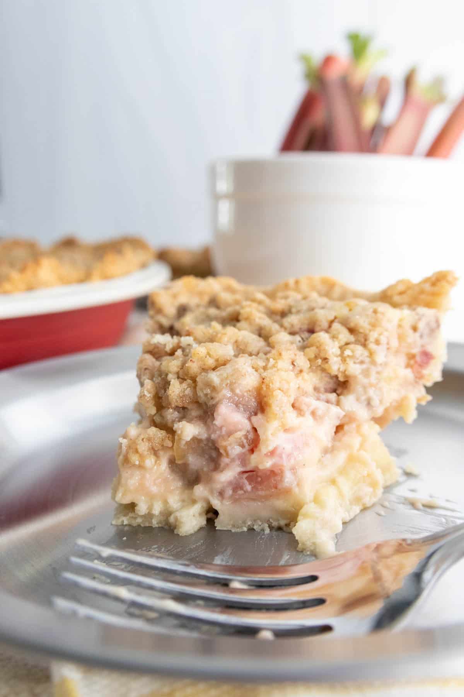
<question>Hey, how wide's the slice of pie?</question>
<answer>approximately 7 cm</answer>
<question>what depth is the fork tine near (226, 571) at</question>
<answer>approximately 25 cm</answer>
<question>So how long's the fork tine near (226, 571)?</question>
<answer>approximately 7 cm</answer>
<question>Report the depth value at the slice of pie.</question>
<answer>approximately 26 cm</answer>
